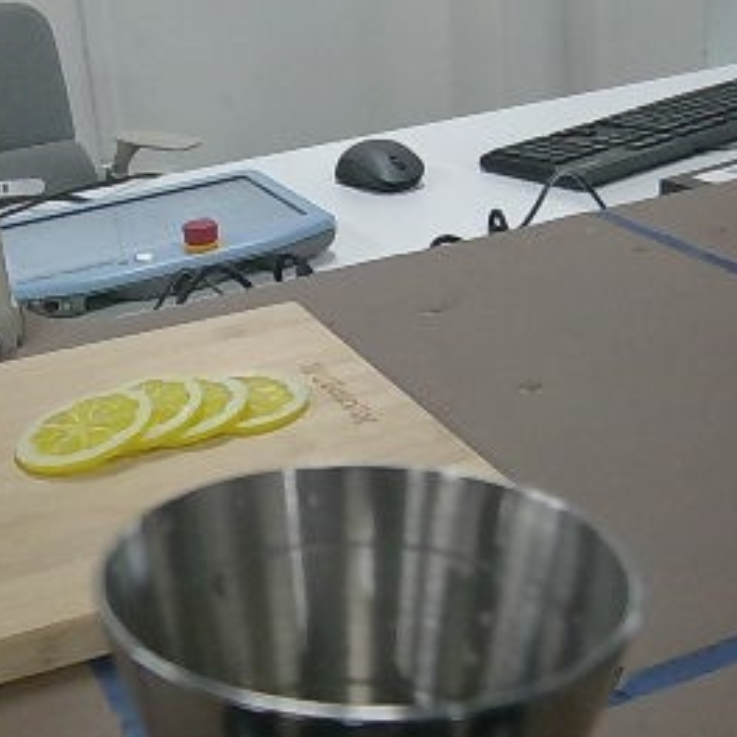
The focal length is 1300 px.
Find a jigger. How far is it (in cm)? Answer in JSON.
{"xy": [367, 657], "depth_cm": 14.4}
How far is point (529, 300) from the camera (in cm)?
68.7
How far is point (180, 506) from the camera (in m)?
0.132
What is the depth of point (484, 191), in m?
1.245
